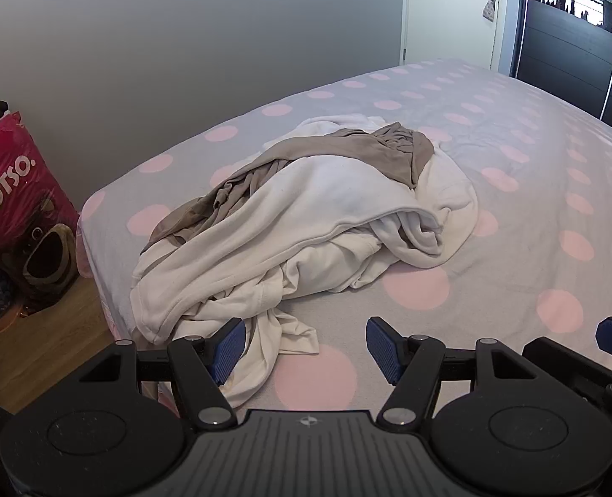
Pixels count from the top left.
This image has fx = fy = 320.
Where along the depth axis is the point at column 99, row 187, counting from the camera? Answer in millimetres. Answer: 1182 mm, roughly.
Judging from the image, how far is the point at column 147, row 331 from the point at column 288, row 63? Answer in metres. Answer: About 1.754 m, straight-line.
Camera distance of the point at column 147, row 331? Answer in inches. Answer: Maybe 10.1 in.
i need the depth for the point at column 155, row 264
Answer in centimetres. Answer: It's 29.0 cm away.
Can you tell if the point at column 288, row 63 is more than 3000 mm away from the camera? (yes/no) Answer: no
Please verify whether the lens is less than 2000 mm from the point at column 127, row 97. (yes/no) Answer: yes
